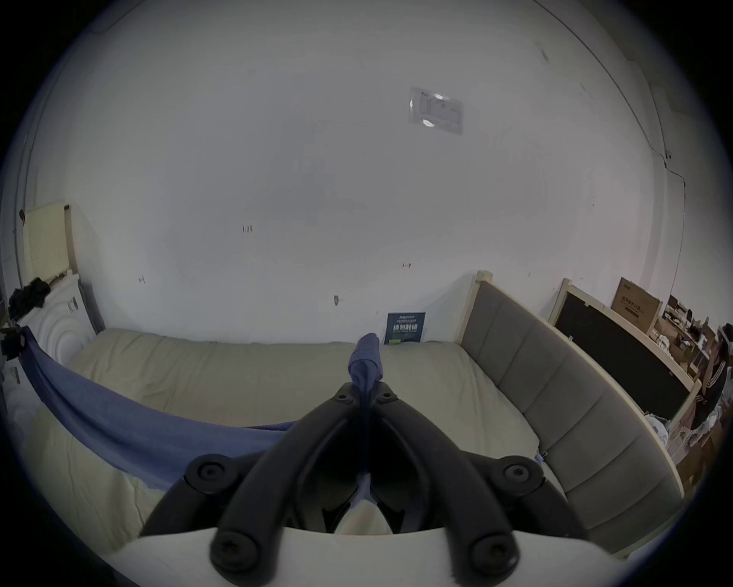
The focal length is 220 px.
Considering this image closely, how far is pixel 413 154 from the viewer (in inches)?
26.66

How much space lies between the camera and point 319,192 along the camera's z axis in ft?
2.27

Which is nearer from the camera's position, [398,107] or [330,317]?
[398,107]

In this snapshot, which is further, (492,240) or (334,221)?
(492,240)

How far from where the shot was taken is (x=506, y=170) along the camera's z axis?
0.73 meters

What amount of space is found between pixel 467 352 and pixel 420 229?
56.6 centimetres

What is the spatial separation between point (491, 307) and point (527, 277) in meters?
0.49

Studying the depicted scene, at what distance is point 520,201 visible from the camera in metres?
0.80

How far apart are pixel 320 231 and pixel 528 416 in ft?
3.09

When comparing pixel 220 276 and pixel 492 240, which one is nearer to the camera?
pixel 220 276

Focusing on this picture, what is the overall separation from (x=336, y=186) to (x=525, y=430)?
1.00 m

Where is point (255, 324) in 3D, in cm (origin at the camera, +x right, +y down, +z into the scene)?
(-47.9, 13.1, 85.6)

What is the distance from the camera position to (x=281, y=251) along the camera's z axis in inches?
29.73

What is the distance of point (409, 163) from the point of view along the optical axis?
0.69 meters

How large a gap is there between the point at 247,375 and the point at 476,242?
1053 mm

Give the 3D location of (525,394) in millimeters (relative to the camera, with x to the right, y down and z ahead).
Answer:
(500, 317, 517)

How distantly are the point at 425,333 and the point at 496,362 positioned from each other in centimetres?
39.0

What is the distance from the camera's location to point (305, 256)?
779 mm

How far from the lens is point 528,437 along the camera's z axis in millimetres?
421

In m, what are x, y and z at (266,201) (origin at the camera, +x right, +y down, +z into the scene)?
(-0.356, -0.326, 0.673)

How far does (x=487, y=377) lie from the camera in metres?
0.69
